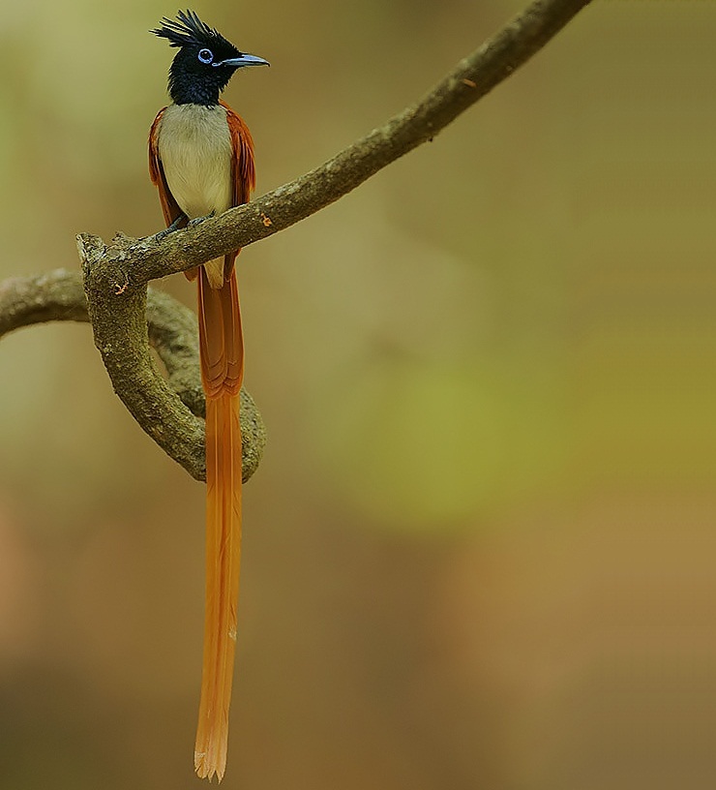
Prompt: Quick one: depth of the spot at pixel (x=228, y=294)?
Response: Roughly 76.9 centimetres.

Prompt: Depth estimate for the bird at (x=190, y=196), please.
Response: Roughly 75.6 centimetres.

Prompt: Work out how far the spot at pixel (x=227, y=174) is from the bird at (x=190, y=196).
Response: Roughly 2.4 centimetres.

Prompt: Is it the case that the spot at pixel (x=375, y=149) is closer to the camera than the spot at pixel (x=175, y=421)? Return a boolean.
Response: True

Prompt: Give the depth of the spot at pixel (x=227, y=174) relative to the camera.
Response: Roughly 74.9 centimetres.

